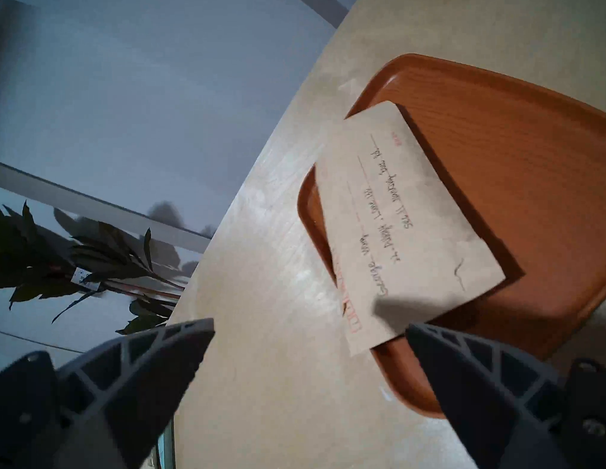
- Need the closer of the orange-brown tray seen at (531, 195) and the spot at (311, 348) to the camera. Format: JSON
- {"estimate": "orange-brown tray seen at (531, 195)"}
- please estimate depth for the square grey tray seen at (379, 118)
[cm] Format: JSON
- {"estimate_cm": null}
